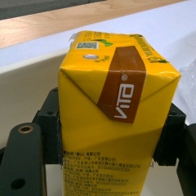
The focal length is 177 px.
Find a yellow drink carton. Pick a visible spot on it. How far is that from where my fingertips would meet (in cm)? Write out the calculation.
Where the fingertips would meet: at (100, 108), depth ~ 11.2 cm
Yellow drink carton: at (113, 110), depth ~ 6.9 cm
Forward = object depth - fingertip depth = 6.9 - 11.2 = -4.3 cm
Right of the fingertips ~ 0.1 cm
Down from the fingertips ~ -0.2 cm
Distance = sqrt(forward**2 + right**2 + down**2) = sqrt((-4.3)**2 + 0.1**2 + (-0.2)**2) = 4.3 cm
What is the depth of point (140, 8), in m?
0.371
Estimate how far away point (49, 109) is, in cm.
8.0
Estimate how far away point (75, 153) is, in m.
0.082
